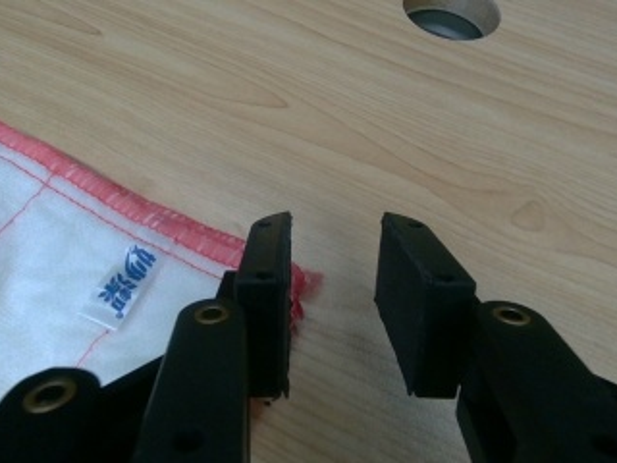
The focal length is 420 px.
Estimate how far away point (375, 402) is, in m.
0.122
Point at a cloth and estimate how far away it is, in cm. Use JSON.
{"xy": [18, 234], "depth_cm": 14.3}
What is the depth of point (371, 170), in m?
0.161
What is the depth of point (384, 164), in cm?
16.3
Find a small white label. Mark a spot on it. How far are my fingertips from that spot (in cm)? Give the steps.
Where the fingertips would meet: at (327, 263), depth ≈ 11.2 cm
Small white label: at (116, 292), depth ≈ 13.4 cm
Ahead = object depth - fingertip depth = 13.4 - 11.2 = 2.2 cm
Right of the fingertips ≈ -6.6 cm
Down from the fingertips ≈ 1.1 cm
Total distance = √(ahead² + right² + down²) = √(2.2² + (-6.6)² + 1.1²) = 7.0 cm
